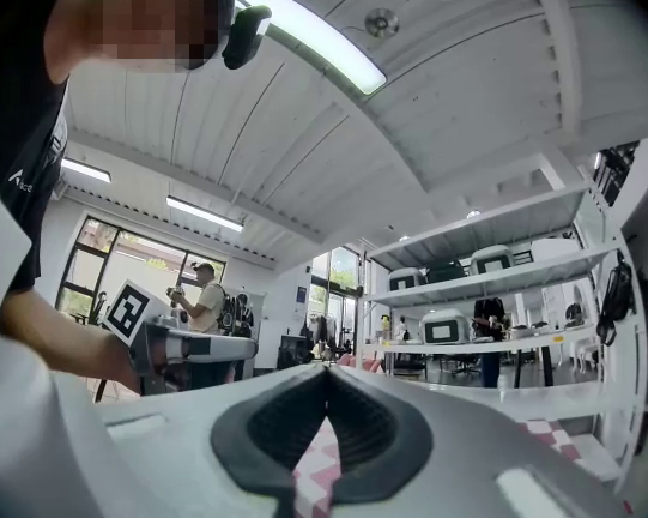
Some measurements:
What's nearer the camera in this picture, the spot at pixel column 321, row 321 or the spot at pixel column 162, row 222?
the spot at pixel column 162, row 222
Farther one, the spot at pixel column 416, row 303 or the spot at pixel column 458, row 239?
the spot at pixel column 416, row 303
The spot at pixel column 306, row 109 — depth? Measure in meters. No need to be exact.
1.5 meters
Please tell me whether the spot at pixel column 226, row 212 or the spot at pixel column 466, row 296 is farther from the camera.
the spot at pixel column 226, row 212
